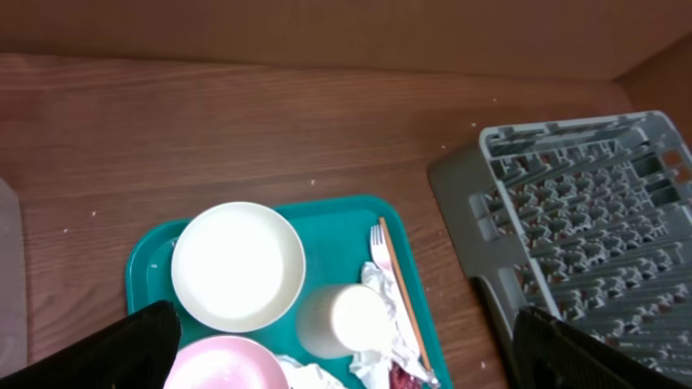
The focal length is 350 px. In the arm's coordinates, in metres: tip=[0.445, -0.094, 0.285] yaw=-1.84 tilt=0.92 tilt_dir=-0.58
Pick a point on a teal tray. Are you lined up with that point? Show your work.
Teal tray: pixel (332, 222)
Going straight down, the gripper lands at: (239, 335)
Offset right in the image ≈ 0.098 m
Offset up in the image ≈ 0.130 m
Image right, in the arm's axes = (cos(yaw), sin(yaw)) = (cos(-1.84), sin(-1.84)) = (-0.266, -0.964)
Image up, in the arm's axes = (-sin(yaw), cos(yaw)) = (0.964, -0.266)
Move = offset right × image right + offset up × image up = 0.098 × (-0.266, -0.964) + 0.130 × (0.964, -0.266) = (0.099, -0.129) m
New position = tip + move = (0.445, -0.094) + (0.099, -0.129) = (0.544, -0.223) m
Distance to move = √(0.099² + (-0.129)²) = 0.163 m
Lined up (within 0.02 m)? 0.163 ≥ 0.02, so no
